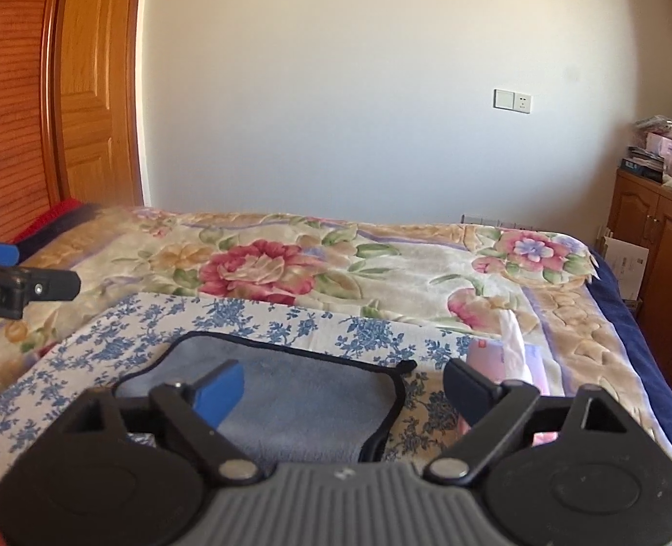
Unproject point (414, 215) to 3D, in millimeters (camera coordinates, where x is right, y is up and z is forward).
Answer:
(358, 263, 1597)

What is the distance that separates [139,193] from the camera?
1794 mm

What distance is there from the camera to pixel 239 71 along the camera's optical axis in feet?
4.840

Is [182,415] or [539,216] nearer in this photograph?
[182,415]

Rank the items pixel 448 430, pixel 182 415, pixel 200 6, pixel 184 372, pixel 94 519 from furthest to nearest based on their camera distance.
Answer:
pixel 200 6, pixel 184 372, pixel 448 430, pixel 182 415, pixel 94 519

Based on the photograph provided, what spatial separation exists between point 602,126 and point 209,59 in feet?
6.180

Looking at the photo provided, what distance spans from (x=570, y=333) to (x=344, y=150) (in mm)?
1279

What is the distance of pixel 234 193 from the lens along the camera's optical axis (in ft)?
5.758

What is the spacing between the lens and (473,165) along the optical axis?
1439mm

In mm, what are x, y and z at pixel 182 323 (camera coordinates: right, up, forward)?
(-230, -75, 502)

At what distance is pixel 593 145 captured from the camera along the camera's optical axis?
123.5 cm

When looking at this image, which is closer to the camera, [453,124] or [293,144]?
[453,124]

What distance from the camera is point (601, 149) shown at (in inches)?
48.38

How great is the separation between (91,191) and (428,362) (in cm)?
173.4

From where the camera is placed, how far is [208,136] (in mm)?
1651

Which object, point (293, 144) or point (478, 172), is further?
point (293, 144)

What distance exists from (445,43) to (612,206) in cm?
106.6

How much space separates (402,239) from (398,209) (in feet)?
2.680

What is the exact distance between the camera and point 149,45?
1473 millimetres

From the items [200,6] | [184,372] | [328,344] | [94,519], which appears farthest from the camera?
[200,6]

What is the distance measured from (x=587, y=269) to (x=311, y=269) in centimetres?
63.4

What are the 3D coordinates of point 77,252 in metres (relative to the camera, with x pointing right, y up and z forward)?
(-0.620, 0.053, 0.699)

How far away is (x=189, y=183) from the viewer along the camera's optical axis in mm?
1789
